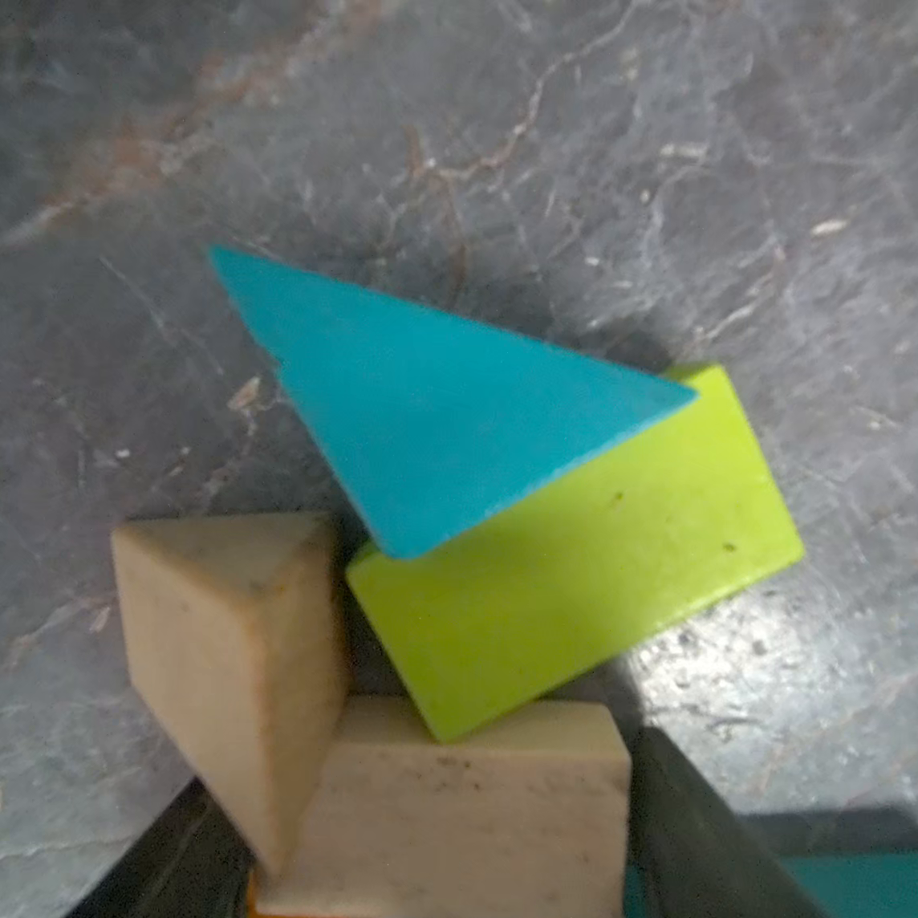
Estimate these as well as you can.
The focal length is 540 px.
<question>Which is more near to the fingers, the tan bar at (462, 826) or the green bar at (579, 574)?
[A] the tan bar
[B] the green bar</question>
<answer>[A]</answer>
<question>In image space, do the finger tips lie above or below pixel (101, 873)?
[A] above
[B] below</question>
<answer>[A]</answer>
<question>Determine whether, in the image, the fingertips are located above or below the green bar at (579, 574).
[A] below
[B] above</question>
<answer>[A]</answer>
